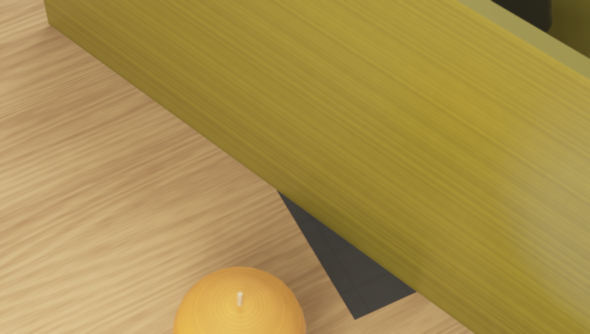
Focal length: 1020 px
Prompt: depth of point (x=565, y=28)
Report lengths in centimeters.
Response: around 70.5 cm

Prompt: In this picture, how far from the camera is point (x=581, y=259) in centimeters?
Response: around 46.2 cm

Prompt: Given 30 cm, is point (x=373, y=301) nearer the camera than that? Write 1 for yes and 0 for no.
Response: 0

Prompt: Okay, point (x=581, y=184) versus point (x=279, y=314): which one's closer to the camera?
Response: point (x=581, y=184)

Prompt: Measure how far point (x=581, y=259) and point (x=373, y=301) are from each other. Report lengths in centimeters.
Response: around 14.7 cm

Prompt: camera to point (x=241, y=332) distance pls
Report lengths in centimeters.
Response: around 49.5 cm

